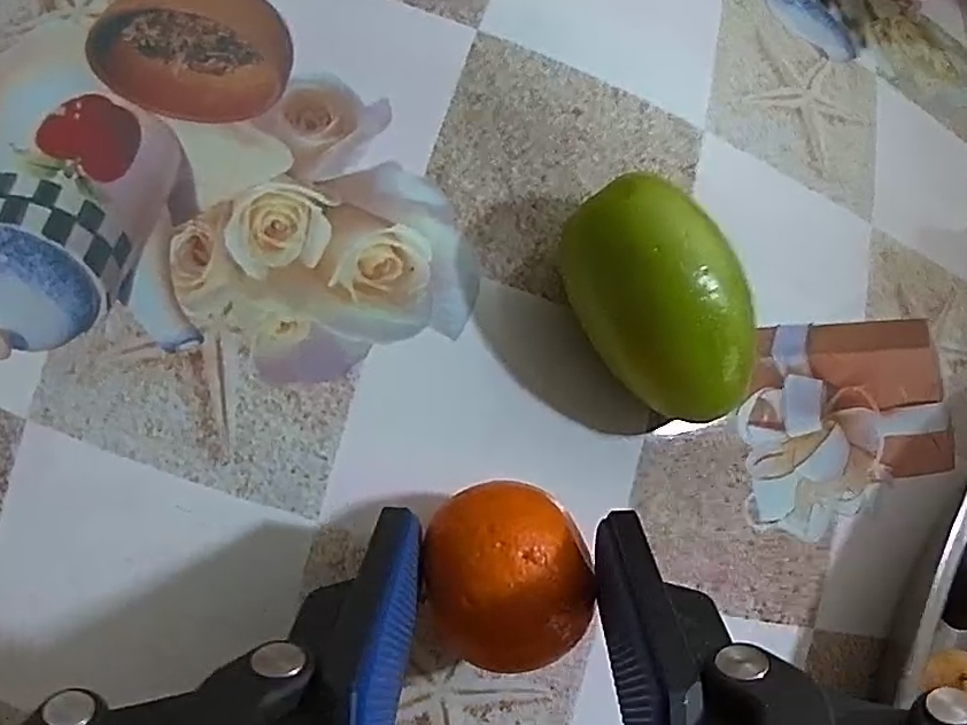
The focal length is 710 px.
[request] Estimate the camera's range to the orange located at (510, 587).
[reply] Relative to the camera, the orange located at (510, 587) sits at a depth of 111 millimeters.
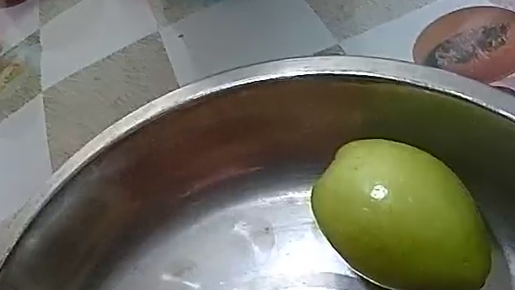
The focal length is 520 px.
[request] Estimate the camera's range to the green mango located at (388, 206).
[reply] Relative to the camera, the green mango located at (388, 206) sits at a depth of 129 millimeters.
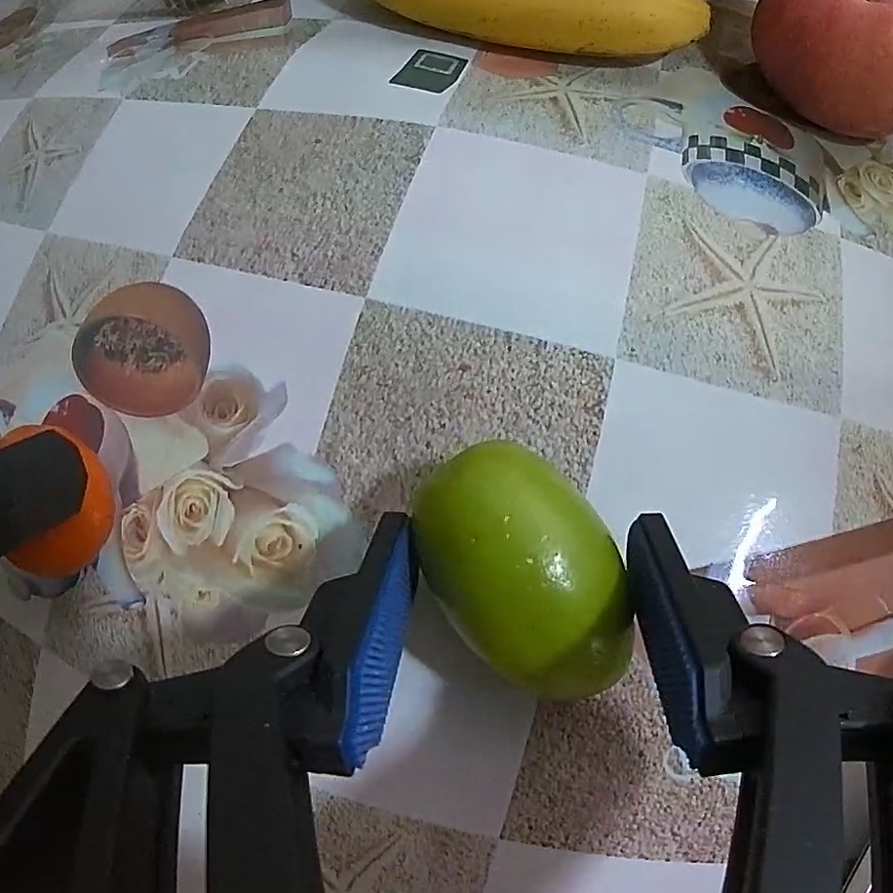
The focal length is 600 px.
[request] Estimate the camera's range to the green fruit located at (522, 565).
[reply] Relative to the camera, the green fruit located at (522, 565) sits at a depth of 100 millimeters.
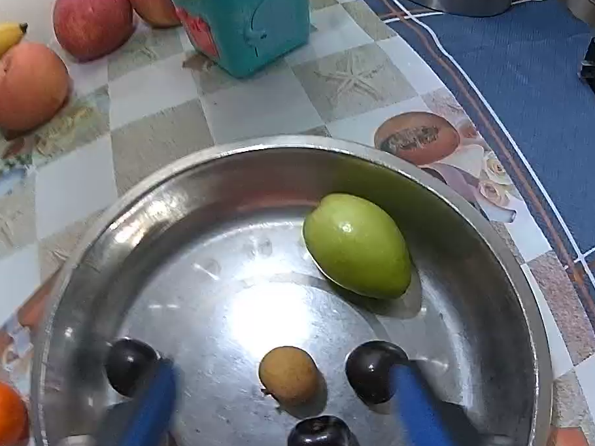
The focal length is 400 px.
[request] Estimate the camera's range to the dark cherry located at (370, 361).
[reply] Relative to the camera, the dark cherry located at (370, 361) sits at a depth of 160 millimeters.
